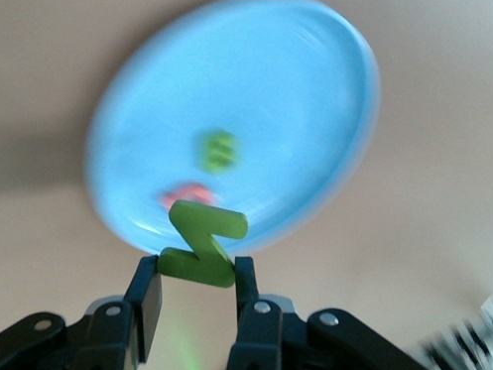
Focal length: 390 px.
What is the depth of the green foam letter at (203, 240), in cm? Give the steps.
Physical size ≈ 3.1 cm
Edge pixels: (194, 281), (212, 205)
Apparent size = √((212 - 194)² + (281 - 205)²) = 78 px
Distance = focal length · physical size / apparent size = 390 · 3.1 / 78 = 15.5 cm
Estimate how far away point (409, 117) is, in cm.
34.3
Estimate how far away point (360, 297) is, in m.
0.512
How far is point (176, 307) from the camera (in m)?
0.354
